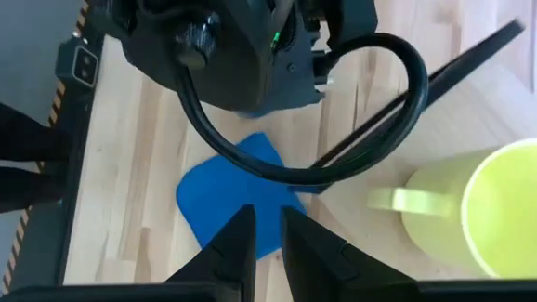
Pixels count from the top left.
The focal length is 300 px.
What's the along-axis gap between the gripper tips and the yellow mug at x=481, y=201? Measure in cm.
The remaining forward travel before the fingers are even with the yellow mug at x=481, y=201 is 11.2 cm.
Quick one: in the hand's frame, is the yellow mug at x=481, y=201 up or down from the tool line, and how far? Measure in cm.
In gripper coordinates, the vertical correction needed to align with the yellow mug at x=481, y=201 is 5.0 cm down.
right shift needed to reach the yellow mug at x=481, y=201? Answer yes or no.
yes
